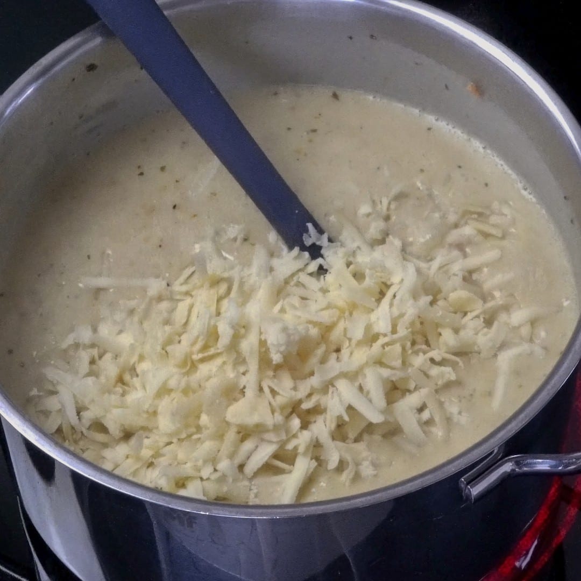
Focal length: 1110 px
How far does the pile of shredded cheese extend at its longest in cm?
Estimated 17.0 centimetres.

